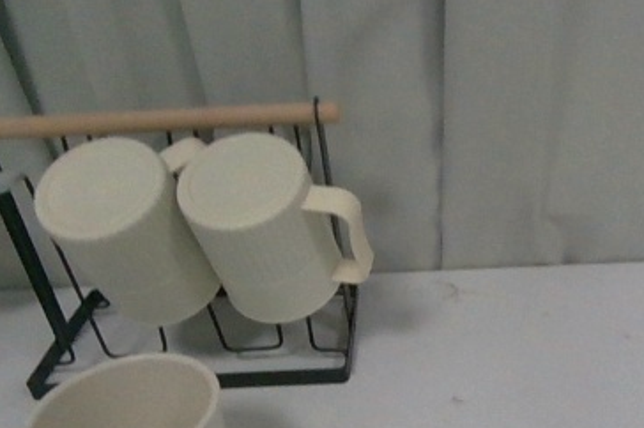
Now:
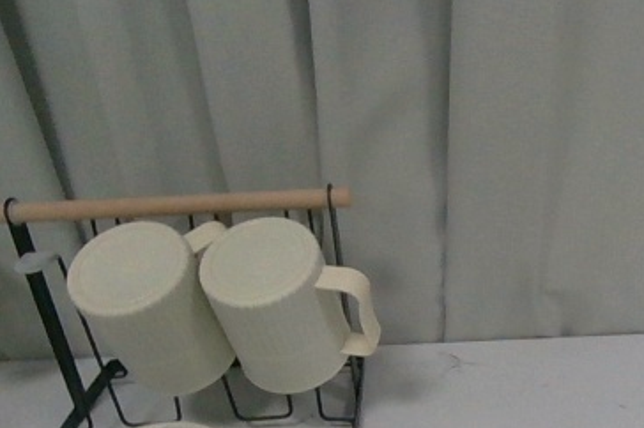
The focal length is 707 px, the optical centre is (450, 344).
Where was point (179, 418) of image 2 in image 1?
[164, 349]
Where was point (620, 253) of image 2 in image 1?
[627, 175]
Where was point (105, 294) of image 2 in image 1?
[76, 217]
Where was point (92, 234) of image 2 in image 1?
[62, 152]
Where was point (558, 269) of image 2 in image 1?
[561, 192]
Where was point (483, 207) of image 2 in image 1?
[483, 125]
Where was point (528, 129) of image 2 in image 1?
[531, 38]
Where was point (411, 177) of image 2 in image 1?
[405, 91]
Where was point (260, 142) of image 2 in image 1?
[241, 52]
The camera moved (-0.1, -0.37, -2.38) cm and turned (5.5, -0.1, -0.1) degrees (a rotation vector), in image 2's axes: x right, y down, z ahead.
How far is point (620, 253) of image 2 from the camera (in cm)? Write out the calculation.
In image 1: (627, 175)
Lens distortion: small
With the camera's turn undone = (627, 175) rotated by (-5.5, 0.1, 0.1) degrees = (625, 246)
Disparity in y = 246 − 253 = -7 px, too small to triangulate
Estimated depth ≈ 58.4 cm
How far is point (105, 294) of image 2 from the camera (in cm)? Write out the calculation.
In image 1: (76, 217)
Lens distortion: small
With the camera's turn undone = (76, 217) rotated by (-5.5, 0.1, 0.1) degrees = (82, 286)
Disparity in x = 82 − 105 = -23 px
Pixels from centre = 82 − 450 = -368 px
Depth = (focal length × move right − pixels from centre × move ahead) ÷ disparity = (707 × (-0.1) − (-368) × (-2.38)) ÷ (-23) = (-70.7 − 875.84) ÷ (-23) = -946.54 ÷ (-23) = 41.2 cm
